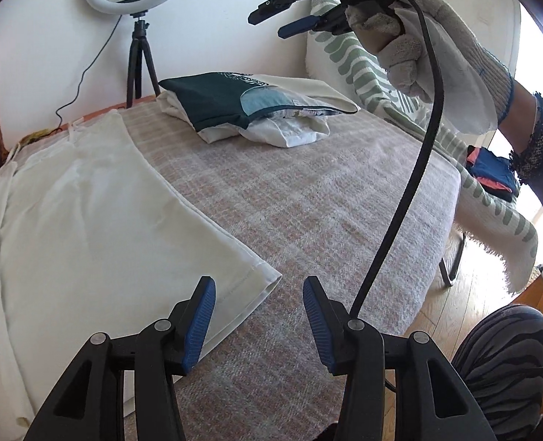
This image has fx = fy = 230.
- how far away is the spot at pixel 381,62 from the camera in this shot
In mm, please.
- Roughly 141 mm
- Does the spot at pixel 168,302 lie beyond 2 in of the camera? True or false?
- True
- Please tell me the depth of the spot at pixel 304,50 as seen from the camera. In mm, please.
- Roughly 661 mm
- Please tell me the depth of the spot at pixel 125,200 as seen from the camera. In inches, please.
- Roughly 6.6 in
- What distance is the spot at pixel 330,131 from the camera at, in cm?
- Roughly 34.4 cm
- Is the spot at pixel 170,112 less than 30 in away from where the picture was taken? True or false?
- True
